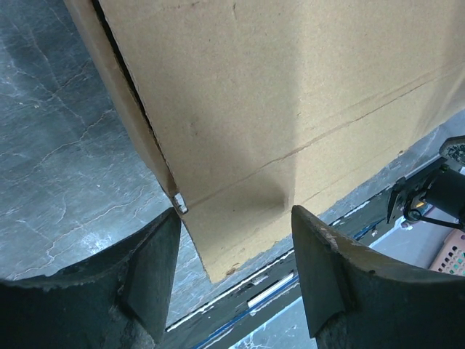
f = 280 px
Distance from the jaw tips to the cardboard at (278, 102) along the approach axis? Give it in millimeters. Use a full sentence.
Counting only the direction the gripper points, the cardboard at (278, 102) is ahead of the jaw tips by 12 millimeters.
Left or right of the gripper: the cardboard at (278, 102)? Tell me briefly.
The cardboard at (278, 102) is positioned to the gripper's right.
